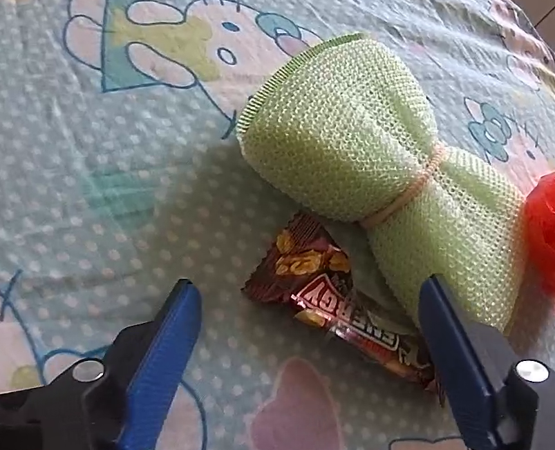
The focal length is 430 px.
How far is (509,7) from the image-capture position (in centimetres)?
29.2

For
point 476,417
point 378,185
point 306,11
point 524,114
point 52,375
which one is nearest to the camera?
point 476,417

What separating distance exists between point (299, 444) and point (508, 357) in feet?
0.23

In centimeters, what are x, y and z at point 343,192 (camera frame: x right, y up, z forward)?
(2.0, 1.0, 12.9)

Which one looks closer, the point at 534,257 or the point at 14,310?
the point at 14,310

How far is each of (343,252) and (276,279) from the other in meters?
0.02

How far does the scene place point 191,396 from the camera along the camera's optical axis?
115 millimetres

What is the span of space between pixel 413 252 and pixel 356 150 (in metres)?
0.04

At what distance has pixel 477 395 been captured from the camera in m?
0.07

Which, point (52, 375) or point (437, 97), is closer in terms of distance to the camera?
point (52, 375)

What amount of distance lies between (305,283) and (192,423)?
0.05 metres

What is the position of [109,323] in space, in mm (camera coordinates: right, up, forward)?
(-48, -29, 114)

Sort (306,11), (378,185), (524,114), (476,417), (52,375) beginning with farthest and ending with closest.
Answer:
(524,114) > (306,11) > (378,185) > (52,375) > (476,417)

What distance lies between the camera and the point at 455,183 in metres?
0.14

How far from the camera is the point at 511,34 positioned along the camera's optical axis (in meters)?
0.28

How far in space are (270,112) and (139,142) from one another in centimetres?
4.7

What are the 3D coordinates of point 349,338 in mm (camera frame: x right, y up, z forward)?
(22, -35, 128)

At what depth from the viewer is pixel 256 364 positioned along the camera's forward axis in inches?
4.92

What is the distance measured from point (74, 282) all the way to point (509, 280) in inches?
5.62

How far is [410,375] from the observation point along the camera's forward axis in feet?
0.43

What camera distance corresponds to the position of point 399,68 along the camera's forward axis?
0.485 feet

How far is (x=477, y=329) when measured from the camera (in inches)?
3.55

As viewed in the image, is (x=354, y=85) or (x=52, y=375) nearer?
(x=52, y=375)
